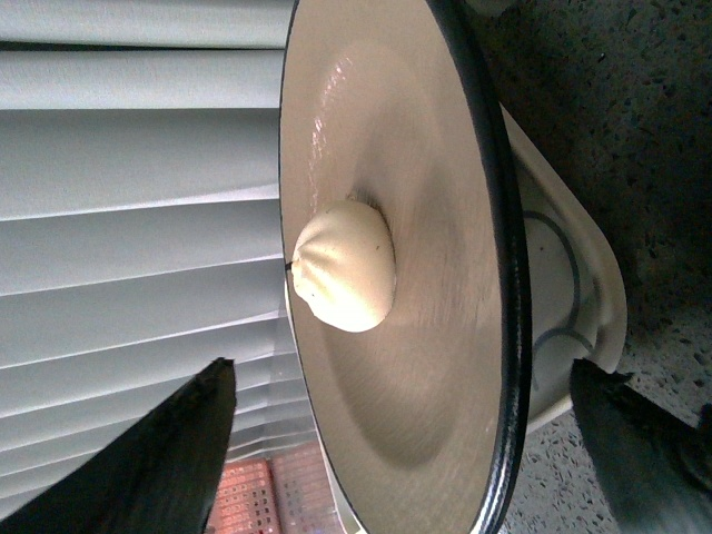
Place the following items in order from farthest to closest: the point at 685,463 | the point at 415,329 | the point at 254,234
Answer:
1. the point at 254,234
2. the point at 415,329
3. the point at 685,463

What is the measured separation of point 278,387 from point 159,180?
479mm

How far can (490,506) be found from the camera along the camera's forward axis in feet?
0.295

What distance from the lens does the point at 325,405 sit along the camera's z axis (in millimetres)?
239

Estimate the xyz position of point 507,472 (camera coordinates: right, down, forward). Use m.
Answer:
(0.028, 0.038, 0.083)

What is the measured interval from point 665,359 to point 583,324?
0.021 meters

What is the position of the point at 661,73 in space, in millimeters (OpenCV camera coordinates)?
(66, -43, 95)

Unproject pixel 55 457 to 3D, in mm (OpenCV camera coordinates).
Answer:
(-589, 362, 856)

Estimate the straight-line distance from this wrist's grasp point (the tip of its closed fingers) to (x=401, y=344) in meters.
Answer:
0.079

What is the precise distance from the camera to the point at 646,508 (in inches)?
3.00

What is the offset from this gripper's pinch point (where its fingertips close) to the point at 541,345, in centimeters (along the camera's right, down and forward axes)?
(4.9, 0.0, 3.6)

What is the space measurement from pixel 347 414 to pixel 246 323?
0.533 meters

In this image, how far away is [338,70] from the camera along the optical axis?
181 mm

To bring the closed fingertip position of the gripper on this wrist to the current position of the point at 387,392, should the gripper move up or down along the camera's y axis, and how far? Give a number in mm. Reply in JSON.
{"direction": "down", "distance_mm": 29}

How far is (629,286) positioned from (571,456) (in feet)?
0.196

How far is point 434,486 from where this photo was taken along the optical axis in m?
0.140

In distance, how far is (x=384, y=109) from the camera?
0.165 m

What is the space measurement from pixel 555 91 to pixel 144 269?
0.466 m

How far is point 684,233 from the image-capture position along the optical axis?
0.313ft

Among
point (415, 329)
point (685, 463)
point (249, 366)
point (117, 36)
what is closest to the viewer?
point (685, 463)

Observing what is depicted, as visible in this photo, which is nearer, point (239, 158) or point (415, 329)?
point (415, 329)

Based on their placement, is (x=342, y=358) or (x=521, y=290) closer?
(x=521, y=290)

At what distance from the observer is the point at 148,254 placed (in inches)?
18.90

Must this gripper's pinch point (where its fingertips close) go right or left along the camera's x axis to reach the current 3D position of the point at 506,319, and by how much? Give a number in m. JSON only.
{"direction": "right", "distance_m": 0.017}

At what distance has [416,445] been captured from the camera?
16.1cm

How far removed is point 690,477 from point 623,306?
44 mm

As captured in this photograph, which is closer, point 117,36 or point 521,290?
point 521,290
